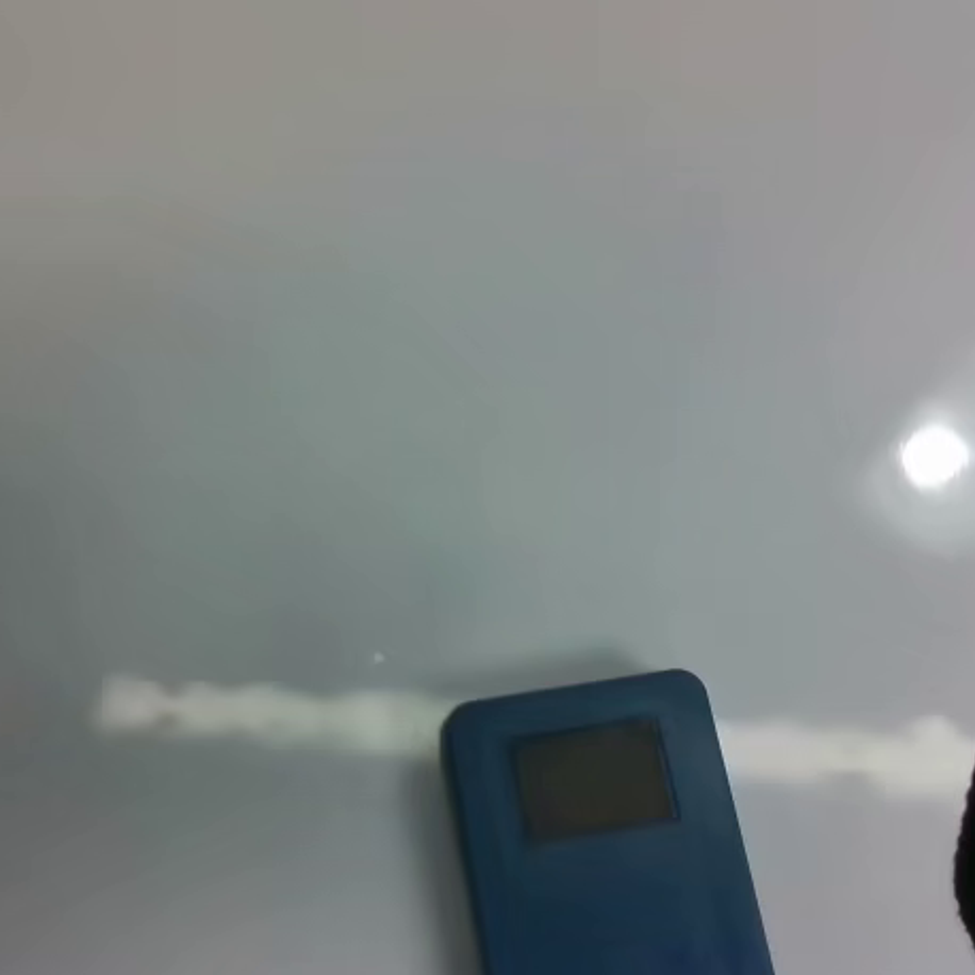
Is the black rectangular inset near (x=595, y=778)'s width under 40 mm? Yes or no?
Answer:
yes
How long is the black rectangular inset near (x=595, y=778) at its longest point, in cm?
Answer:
Lengthwise, the black rectangular inset near (x=595, y=778) comes in at around 2.7 cm.
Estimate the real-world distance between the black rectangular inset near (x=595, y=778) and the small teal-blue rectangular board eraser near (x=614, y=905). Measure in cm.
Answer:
A straight line from the black rectangular inset near (x=595, y=778) to the small teal-blue rectangular board eraser near (x=614, y=905) would be 2.3 cm long.
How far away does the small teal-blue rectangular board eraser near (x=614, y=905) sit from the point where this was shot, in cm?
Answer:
The small teal-blue rectangular board eraser near (x=614, y=905) sits 23.1 cm from the camera.
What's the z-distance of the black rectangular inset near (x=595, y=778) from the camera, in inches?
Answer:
The distance from the camera to the black rectangular inset near (x=595, y=778) is 9.4 in.
